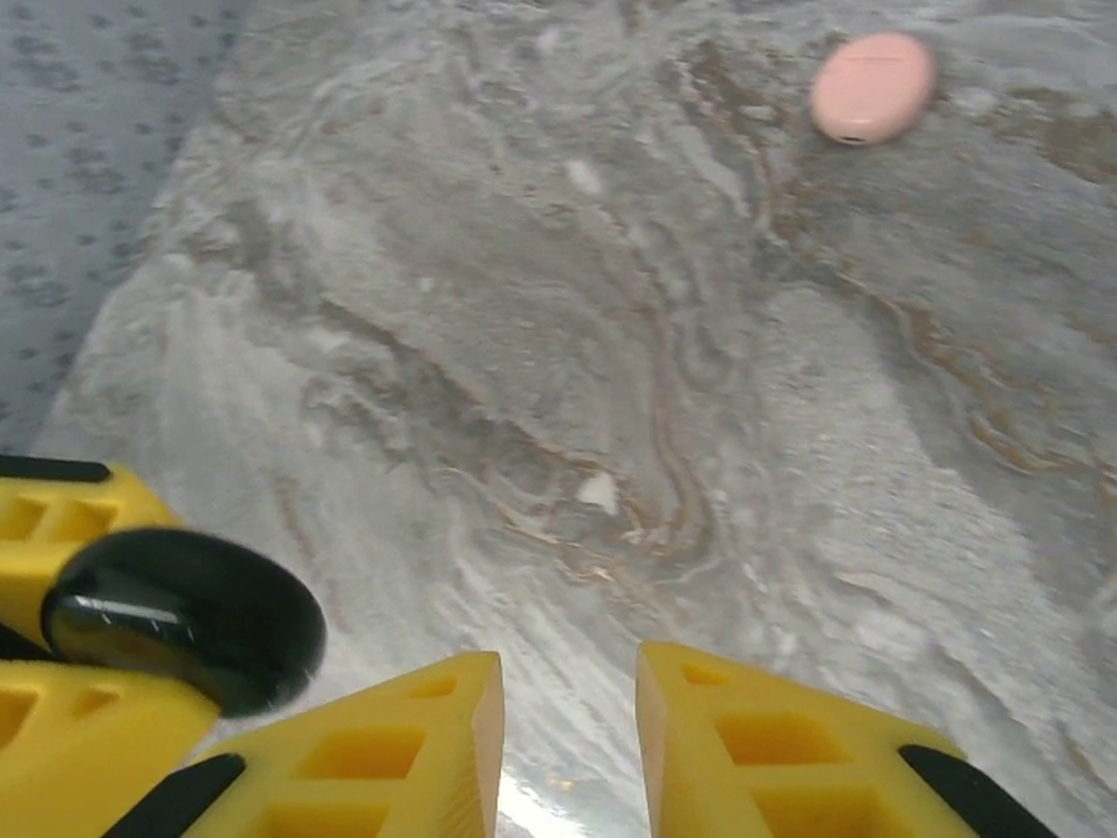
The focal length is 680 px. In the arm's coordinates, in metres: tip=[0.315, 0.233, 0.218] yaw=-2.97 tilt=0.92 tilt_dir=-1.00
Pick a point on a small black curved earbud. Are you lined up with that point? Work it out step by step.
Small black curved earbud: at (187, 606)
Spot straight below the gripper: (806, 678)
Gap right in the image ≈ -0.065 m
Gap up in the image ≈ 0.011 m
Image right, in the arm's axes = (cos(yaw), sin(yaw)) = (cos(-2.97), sin(-2.97)) = (-0.985, -0.171)
Image up, in the arm's axes = (-sin(yaw), cos(yaw)) = (0.171, -0.985)
Move = gap right * image right + gap up * image up = -0.065 * (-0.985, -0.171) + 0.011 * (0.171, -0.985) = (0.066, 0.000) m
Goal = tip + move = (0.315, 0.233) + (0.066, 0.000) = (0.381, 0.233) m
Distance to move = sqrt(0.066^2 + 0.000^2) = 0.066 m
Lined up (within 0.02 m)? 0.066 >= 0.02, so no
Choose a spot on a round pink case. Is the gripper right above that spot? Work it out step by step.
Round pink case: at (870, 91)
Spot straight below the gripper: (806, 678)
Gap right in the image ≈ 0.061 m
Gap up in the image ≈ 0.237 m
Image right, in the arm's axes = (cos(yaw), sin(yaw)) = (cos(-2.97), sin(-2.97)) = (-0.985, -0.171)
Image up, in the arm's axes = (-sin(yaw), cos(yaw)) = (0.171, -0.985)
Move = gap right * image right + gap up * image up = 0.061 * (-0.985, -0.171) + 0.237 * (0.171, -0.985) = (-0.020, -0.244) m
Goal = tip + move = (0.315, 0.233) + (-0.020, -0.244) = (0.295, -0.011) m
Distance to move = sqrt((-0.020)^2 + (-0.244)^2) = 0.245 m
Lined up (within 0.02 m)? 0.245 >= 0.02, so no
